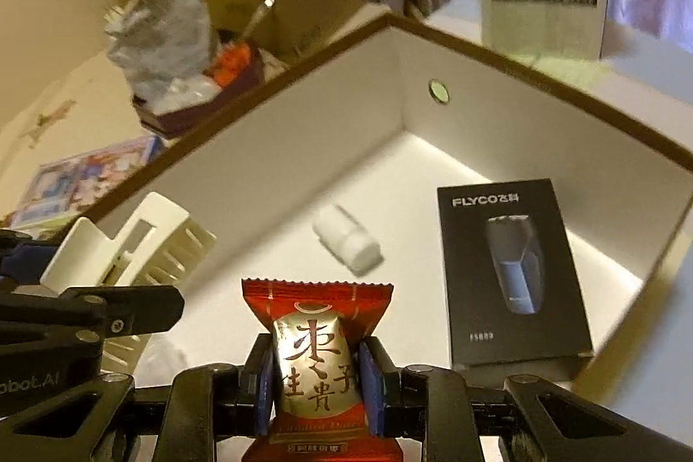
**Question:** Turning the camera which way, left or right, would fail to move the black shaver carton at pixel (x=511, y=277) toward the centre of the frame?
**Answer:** left

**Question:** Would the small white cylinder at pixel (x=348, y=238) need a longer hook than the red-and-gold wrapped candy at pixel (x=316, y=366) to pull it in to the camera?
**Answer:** yes

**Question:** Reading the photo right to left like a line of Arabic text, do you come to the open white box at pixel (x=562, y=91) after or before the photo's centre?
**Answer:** before

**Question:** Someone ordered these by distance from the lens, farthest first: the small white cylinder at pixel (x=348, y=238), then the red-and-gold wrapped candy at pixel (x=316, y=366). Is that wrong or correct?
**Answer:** correct

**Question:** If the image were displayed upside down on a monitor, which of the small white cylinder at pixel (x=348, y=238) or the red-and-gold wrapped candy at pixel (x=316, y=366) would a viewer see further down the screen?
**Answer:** the small white cylinder

